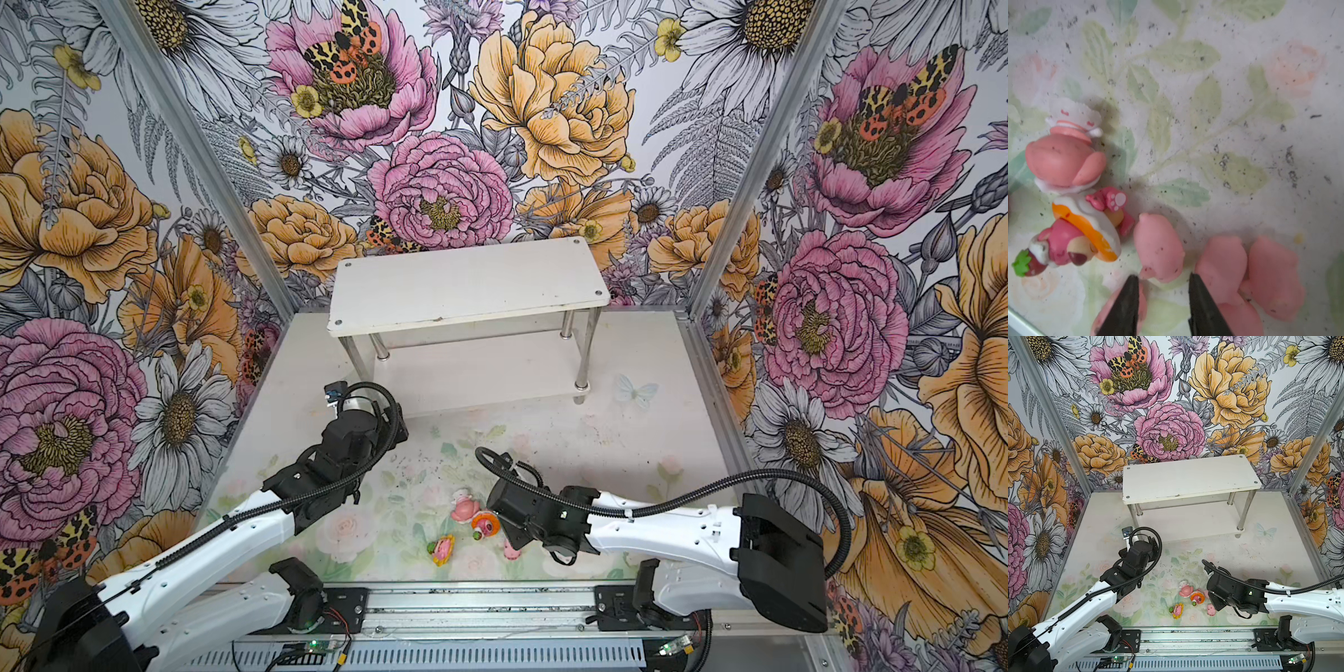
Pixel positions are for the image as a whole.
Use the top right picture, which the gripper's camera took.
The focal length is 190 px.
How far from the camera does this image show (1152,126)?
0.16 m

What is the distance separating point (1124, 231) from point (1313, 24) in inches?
8.74

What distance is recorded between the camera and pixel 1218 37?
16.9 centimetres

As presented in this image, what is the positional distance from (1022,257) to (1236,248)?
0.436 ft

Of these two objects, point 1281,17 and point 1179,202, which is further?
point 1281,17

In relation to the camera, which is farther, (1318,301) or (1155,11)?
(1155,11)

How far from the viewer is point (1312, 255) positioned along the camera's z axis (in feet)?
0.49

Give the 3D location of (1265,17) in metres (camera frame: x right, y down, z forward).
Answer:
(0.074, -0.119, 0.172)

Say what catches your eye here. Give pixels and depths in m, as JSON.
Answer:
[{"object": "printed floor", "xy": [1248, 87], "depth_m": 0.165}]

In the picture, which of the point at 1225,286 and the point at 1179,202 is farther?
the point at 1179,202

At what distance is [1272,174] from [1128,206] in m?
0.12

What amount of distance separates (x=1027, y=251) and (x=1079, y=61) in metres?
0.15

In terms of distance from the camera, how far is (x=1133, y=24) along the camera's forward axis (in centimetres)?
16.9

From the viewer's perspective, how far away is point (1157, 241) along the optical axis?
125 mm

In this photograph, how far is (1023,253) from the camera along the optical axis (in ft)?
0.33

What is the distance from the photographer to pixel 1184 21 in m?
0.17

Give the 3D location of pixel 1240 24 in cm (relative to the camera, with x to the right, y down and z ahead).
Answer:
(5.4, -11.3, 17.1)

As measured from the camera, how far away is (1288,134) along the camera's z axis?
16.1 centimetres
